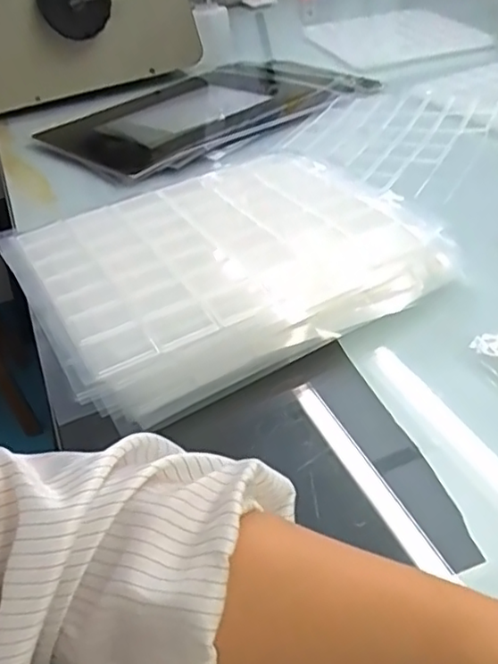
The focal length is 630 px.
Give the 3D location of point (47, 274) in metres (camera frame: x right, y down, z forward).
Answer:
(-0.151, -0.043, 0.478)

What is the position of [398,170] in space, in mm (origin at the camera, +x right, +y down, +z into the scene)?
(158, -170, 670)

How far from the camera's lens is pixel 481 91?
797 millimetres

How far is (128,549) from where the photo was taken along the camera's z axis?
0.242m

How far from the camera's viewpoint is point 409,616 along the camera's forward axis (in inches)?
8.24

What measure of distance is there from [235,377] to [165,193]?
23.9 cm

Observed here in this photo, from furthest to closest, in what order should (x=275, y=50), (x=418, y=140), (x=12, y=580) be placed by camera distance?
(x=275, y=50) → (x=418, y=140) → (x=12, y=580)

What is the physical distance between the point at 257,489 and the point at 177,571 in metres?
0.059

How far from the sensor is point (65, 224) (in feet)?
1.800

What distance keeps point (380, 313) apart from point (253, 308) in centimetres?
9.3

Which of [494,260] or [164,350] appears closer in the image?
[164,350]

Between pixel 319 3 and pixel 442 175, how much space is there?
1161 millimetres

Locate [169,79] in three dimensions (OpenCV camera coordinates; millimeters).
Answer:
(-129, -408, 1039)

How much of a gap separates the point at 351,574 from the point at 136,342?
0.225m

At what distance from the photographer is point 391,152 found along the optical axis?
2.324 ft

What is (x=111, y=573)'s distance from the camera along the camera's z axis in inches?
9.43

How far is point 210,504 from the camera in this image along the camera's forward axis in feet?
0.833

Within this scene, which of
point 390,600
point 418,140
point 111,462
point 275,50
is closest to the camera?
point 390,600

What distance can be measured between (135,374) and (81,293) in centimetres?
9.5

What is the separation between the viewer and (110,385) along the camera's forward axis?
0.387 m

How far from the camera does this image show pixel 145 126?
93.2 cm

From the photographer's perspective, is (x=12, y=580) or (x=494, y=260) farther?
(x=494, y=260)

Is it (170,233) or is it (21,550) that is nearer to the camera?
(21,550)
